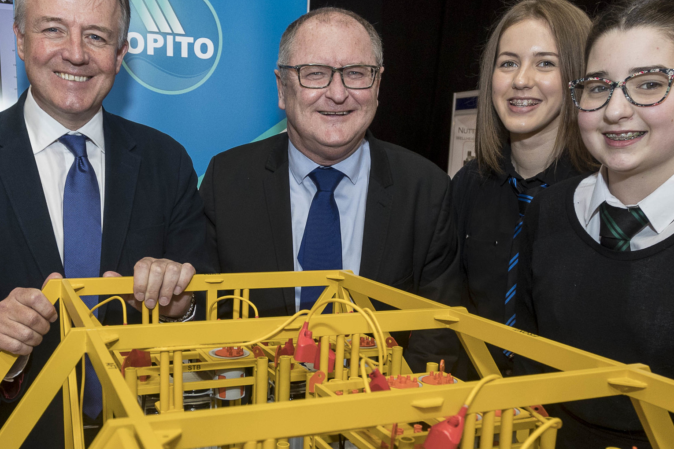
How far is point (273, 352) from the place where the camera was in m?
1.79

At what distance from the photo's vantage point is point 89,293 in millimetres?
1898

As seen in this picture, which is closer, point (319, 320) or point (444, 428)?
point (444, 428)

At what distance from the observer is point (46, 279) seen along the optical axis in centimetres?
206

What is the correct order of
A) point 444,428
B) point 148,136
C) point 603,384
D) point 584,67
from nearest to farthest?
point 444,428 < point 603,384 < point 584,67 < point 148,136

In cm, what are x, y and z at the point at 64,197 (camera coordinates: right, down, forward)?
(-92, -9, 221)

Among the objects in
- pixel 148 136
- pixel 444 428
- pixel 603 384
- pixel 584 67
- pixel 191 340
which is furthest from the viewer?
pixel 148 136

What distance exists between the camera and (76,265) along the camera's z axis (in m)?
2.20

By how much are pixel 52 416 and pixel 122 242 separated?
64cm

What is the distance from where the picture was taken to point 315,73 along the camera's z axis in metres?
2.41

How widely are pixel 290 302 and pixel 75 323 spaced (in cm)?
95

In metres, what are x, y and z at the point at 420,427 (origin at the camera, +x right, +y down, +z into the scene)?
(0.17, 0.43, 1.39)

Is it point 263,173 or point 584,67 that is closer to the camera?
point 584,67

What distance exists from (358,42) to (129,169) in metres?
0.89

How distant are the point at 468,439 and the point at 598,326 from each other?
0.70m

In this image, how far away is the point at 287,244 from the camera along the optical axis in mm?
2517

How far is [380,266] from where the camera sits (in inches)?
99.6

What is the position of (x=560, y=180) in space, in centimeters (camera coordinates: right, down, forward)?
(74, -13, 240)

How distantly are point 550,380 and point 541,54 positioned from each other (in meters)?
1.50

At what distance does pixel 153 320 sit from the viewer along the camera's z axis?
202cm

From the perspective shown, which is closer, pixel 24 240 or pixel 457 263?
pixel 24 240

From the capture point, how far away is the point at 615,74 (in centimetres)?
170

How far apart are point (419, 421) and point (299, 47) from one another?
1675 mm
